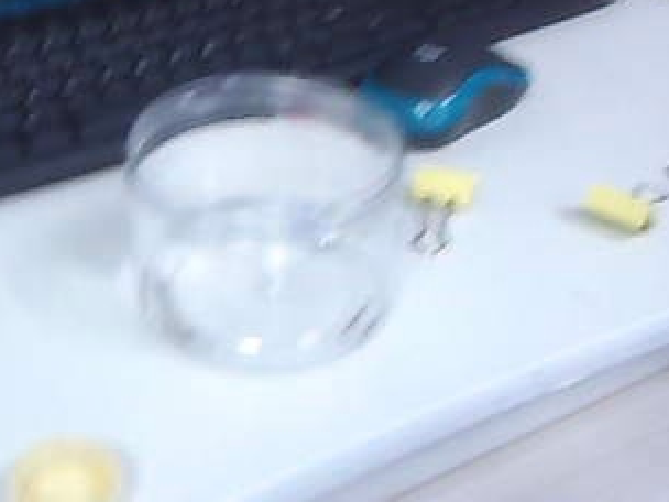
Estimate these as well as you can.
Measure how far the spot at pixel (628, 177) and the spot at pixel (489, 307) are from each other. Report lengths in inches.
4.6
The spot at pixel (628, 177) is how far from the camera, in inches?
18.1
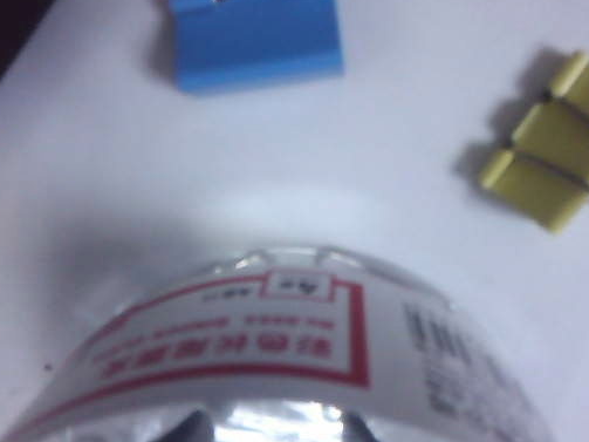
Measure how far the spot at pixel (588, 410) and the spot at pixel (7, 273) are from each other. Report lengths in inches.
4.4
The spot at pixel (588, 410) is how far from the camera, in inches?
4.0
